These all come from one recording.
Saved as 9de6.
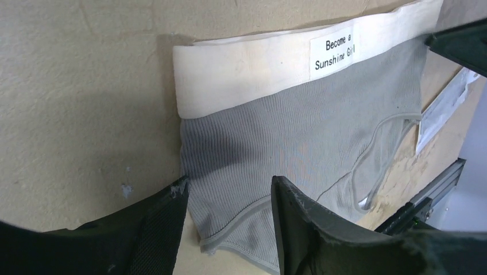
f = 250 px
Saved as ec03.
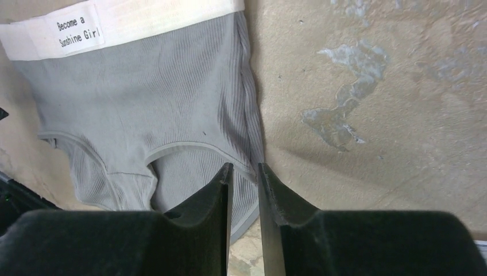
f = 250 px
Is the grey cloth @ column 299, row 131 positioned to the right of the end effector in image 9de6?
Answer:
yes
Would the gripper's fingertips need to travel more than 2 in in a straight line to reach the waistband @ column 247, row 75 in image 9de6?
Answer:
yes
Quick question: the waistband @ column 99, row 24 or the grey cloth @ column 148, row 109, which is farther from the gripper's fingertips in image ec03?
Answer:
waistband
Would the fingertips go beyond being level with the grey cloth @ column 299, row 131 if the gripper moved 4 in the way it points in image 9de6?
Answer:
yes
